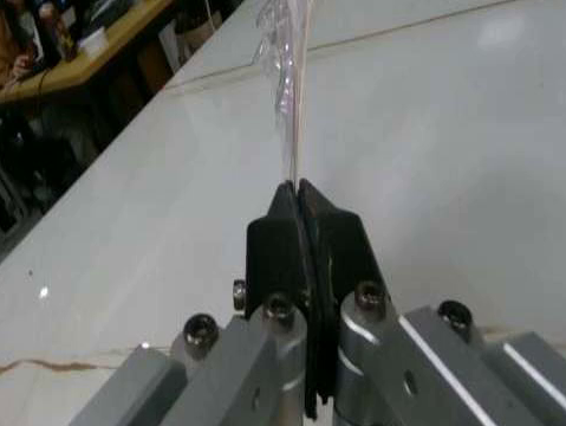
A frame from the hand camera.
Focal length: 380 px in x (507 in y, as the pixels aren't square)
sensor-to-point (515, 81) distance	29.9 centimetres
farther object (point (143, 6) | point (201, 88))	point (143, 6)
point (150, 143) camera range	52.1 centimetres
